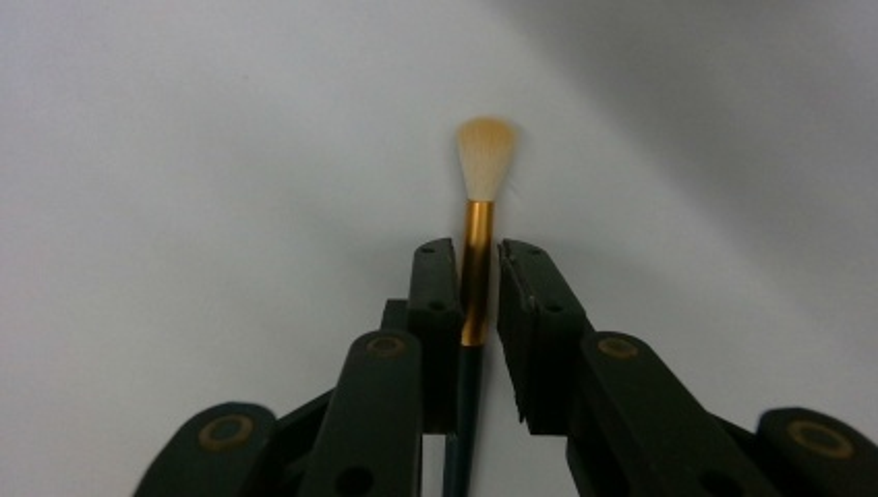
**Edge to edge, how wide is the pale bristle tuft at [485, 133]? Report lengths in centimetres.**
1.1 centimetres

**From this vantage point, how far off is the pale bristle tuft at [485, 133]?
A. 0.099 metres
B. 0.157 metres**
A.

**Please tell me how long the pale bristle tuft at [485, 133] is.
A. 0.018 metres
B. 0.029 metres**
A.

